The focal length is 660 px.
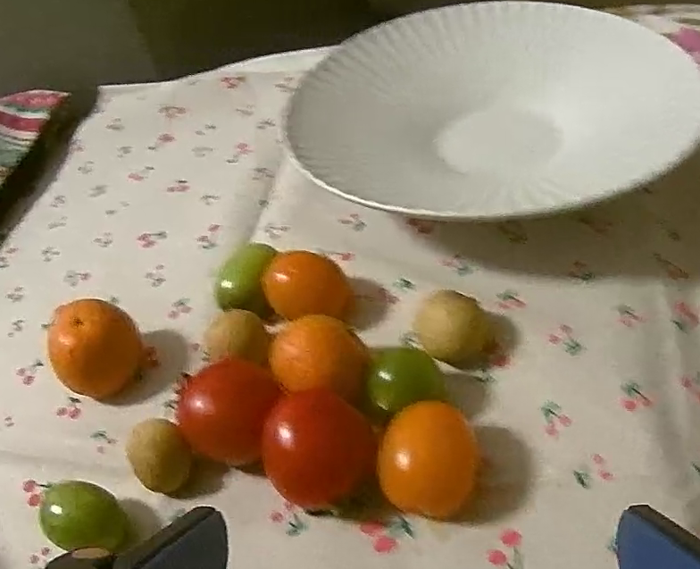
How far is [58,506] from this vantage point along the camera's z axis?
8.39 inches

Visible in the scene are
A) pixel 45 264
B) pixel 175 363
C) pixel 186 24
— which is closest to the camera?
pixel 175 363

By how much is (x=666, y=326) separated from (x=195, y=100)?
1.141 feet

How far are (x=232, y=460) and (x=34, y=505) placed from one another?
0.098 m

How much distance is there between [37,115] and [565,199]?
0.392 metres

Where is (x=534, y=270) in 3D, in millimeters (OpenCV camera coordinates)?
(78, -7, 274)

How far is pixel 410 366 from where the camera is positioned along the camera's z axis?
8.86 inches

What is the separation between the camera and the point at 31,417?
281 mm

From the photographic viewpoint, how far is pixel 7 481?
0.257 meters

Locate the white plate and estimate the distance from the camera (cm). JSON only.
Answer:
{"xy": [499, 111], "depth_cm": 35.8}

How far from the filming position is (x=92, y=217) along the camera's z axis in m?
0.389

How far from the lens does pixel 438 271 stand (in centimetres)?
28.6

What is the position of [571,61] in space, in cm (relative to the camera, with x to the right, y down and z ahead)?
(12.3, -13.1, 35.1)

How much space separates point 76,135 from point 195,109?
10.4 cm

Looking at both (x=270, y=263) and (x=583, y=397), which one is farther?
(x=270, y=263)

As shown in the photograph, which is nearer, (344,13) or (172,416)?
(172,416)

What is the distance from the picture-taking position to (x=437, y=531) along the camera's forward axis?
20.1cm

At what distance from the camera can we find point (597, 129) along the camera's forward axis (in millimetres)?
314
